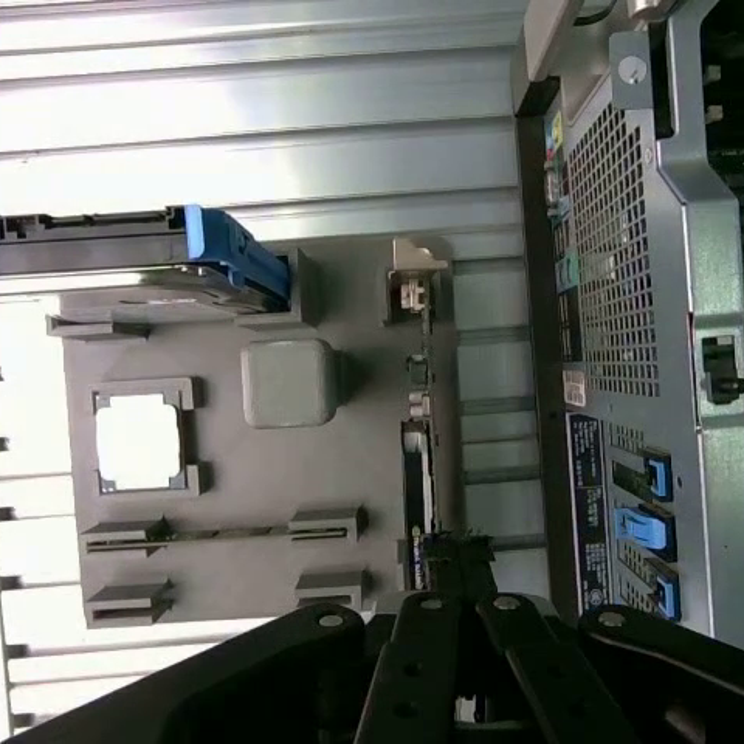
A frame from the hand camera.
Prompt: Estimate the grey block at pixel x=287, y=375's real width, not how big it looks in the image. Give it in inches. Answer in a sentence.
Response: To fit around the grey block at pixel x=287, y=375, the fingers should spread 1.2 inches.

